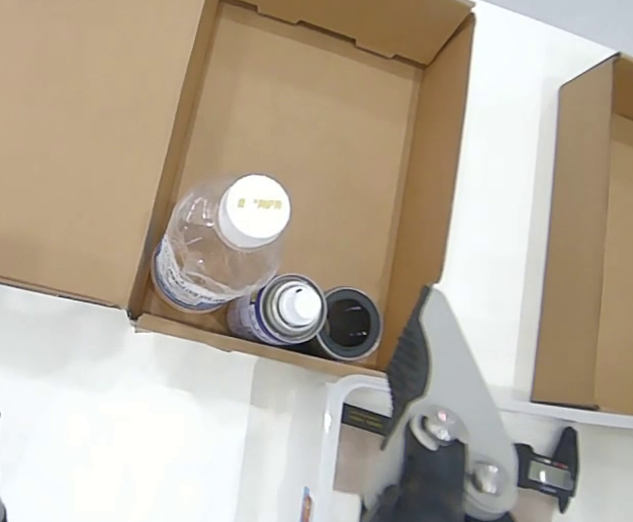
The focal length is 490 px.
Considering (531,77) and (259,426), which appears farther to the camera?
(531,77)

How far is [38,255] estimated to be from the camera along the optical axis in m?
0.29

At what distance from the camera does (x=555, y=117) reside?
547 millimetres

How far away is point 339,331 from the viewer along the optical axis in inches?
13.63

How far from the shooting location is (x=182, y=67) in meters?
0.34

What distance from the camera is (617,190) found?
55.9 centimetres

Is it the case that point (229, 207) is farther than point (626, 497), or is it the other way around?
point (626, 497)

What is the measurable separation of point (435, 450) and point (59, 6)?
39.3 cm

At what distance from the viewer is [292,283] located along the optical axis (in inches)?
12.10

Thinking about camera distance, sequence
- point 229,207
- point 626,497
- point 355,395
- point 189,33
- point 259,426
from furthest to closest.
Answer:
point 626,497 > point 355,395 > point 259,426 > point 189,33 > point 229,207

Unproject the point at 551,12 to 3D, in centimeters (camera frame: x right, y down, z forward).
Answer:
(77.1, -82.3, 180.2)

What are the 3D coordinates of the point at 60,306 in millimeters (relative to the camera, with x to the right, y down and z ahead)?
(-193, 34, 337)

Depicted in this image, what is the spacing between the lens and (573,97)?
0.52 meters

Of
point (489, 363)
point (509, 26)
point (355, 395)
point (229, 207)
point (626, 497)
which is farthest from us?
point (509, 26)

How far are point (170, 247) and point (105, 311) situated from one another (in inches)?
4.63

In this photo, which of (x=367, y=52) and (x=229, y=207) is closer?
(x=229, y=207)

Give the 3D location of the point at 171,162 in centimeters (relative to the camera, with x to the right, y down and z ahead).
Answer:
(-10.4, -7.2, 34.2)

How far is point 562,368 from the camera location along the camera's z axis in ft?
1.50

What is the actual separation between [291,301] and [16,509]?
251 mm

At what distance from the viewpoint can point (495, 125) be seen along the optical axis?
0.52 m

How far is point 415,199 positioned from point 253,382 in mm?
208

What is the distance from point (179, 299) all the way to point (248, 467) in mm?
146

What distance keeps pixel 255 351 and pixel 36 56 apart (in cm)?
26.6
